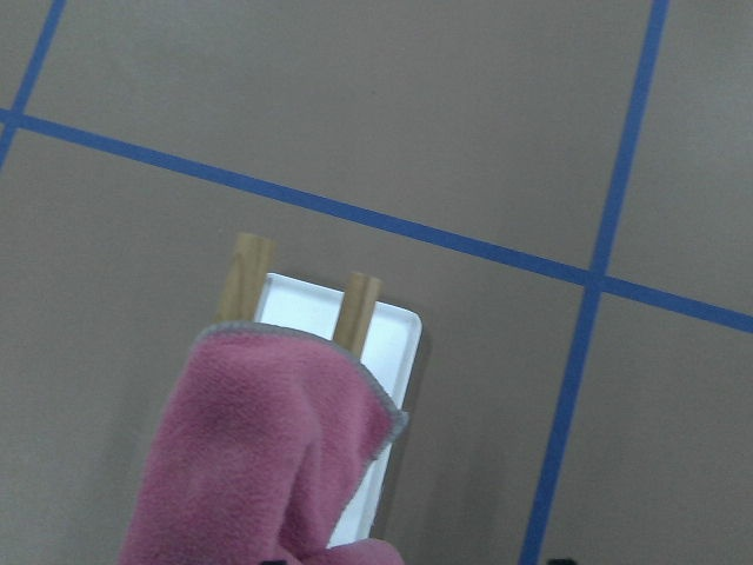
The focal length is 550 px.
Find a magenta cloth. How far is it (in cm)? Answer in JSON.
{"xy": [275, 424], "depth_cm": 18.2}
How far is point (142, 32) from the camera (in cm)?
38.1
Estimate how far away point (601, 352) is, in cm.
32.4
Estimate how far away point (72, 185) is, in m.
0.368
